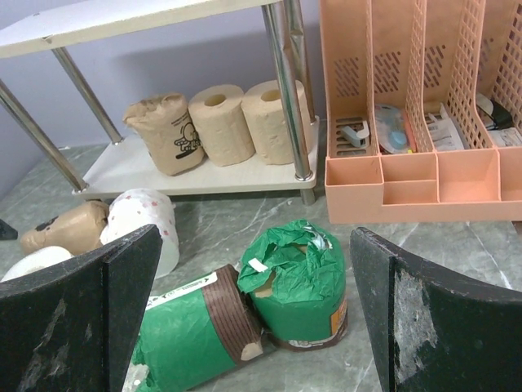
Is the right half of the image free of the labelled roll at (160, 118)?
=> Yes.
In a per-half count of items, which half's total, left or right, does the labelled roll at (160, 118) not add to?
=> Right.
